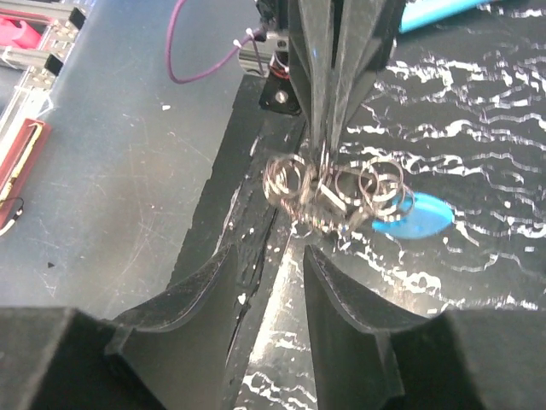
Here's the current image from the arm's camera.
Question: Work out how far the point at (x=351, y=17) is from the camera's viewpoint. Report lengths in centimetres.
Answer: 15 centimetres from the camera.

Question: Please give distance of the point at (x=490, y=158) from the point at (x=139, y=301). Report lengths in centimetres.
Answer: The distance is about 53 centimetres.

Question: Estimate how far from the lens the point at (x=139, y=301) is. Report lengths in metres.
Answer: The camera is 0.49 metres from the point at (x=139, y=301).

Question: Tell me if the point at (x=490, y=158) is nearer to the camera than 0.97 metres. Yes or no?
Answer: Yes.

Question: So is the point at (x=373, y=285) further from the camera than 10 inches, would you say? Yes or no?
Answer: Yes.

